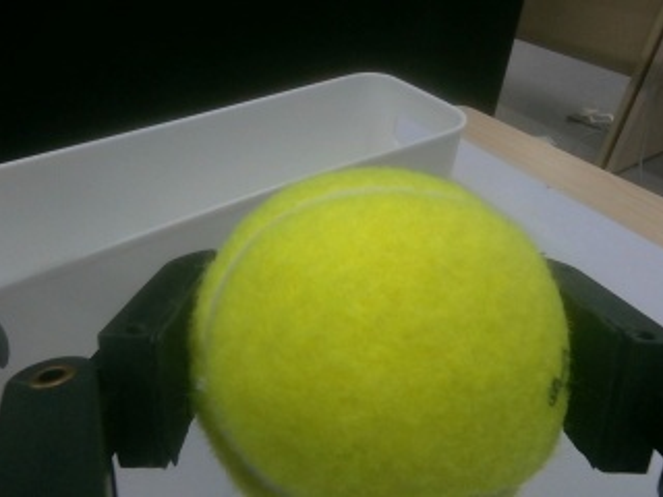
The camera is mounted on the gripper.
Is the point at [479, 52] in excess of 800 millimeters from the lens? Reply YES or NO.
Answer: YES
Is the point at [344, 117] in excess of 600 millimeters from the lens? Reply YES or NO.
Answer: NO
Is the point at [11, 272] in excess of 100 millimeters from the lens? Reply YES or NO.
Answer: YES
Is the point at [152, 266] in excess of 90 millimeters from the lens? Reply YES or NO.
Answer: YES
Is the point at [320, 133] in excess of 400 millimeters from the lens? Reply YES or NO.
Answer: NO
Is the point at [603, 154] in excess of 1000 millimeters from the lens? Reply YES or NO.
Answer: YES
